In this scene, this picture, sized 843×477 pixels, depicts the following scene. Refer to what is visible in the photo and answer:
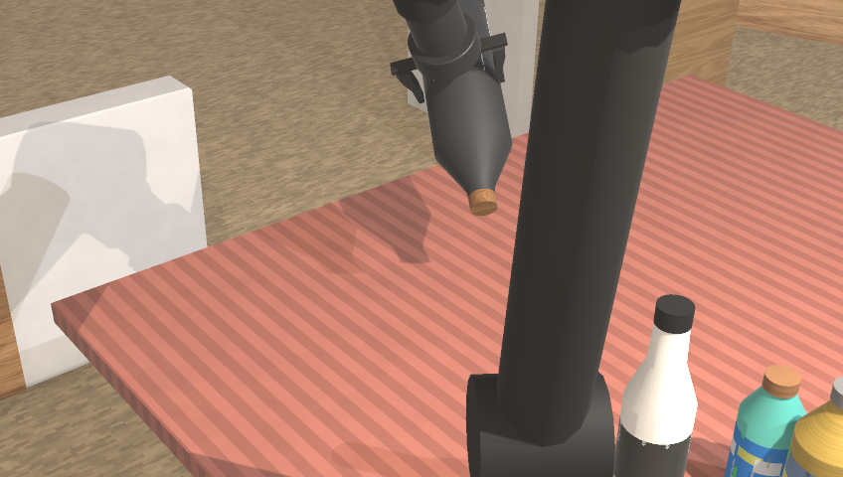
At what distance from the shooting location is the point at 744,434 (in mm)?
932

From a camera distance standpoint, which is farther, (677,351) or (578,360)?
(677,351)

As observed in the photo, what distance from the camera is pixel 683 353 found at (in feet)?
2.78

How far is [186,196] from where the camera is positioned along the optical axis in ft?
7.37

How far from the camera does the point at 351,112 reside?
339.7 centimetres

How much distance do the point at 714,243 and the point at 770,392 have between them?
48.8 cm

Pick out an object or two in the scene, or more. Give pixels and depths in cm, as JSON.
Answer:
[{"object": "bottle", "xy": [471, 122], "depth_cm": 117.0}]

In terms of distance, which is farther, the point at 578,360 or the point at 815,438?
the point at 815,438

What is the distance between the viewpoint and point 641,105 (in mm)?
561

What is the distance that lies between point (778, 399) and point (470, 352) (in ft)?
1.18

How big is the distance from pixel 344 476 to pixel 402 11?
458mm

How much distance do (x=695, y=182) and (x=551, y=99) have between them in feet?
3.30

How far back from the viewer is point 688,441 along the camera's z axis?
0.89 metres

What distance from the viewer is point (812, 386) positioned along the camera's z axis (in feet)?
3.70

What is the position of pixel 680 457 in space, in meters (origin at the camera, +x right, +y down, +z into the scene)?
(0.213, 0.180, 0.887)

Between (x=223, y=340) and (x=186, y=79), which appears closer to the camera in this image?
(x=223, y=340)

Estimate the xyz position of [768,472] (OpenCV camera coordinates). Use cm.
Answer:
(30.0, 20.2, 93.1)

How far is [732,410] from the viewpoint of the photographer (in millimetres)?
1091
